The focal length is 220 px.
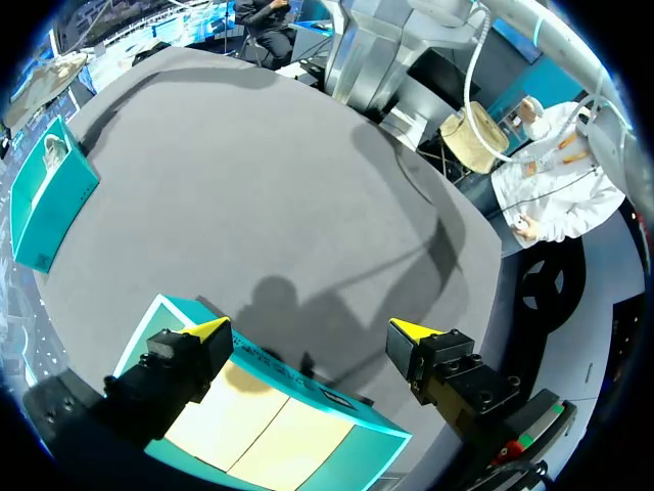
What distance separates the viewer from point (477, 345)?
420 millimetres

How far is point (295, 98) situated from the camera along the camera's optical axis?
0.495m

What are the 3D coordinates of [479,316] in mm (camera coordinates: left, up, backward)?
(-430, -193, -445)

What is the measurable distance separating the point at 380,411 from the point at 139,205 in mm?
634

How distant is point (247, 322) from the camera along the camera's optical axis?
32.1cm

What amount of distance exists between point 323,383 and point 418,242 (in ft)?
1.141

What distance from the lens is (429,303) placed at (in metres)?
0.413

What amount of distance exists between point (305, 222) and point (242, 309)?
0.622 feet

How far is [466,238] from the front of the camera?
19.67 inches

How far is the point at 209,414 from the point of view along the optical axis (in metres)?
0.245

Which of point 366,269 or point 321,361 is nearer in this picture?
point 321,361

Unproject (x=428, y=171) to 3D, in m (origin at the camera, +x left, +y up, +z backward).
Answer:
(-0.304, 0.208, -0.530)

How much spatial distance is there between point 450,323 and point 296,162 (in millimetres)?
501

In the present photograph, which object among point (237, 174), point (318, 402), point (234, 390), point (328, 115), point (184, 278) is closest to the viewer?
point (318, 402)

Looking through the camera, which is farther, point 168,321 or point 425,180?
point 425,180

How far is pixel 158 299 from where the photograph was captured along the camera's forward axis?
6.95 inches

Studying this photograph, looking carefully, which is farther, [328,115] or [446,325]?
[328,115]

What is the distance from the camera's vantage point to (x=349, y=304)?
372 mm

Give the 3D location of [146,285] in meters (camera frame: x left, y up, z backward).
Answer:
(0.308, -0.072, -0.287)

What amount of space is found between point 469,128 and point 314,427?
223.9 centimetres

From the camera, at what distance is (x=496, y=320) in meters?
0.457

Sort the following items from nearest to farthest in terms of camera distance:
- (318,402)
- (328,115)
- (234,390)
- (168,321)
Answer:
(318,402) < (168,321) < (234,390) < (328,115)

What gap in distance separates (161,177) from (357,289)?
0.458m
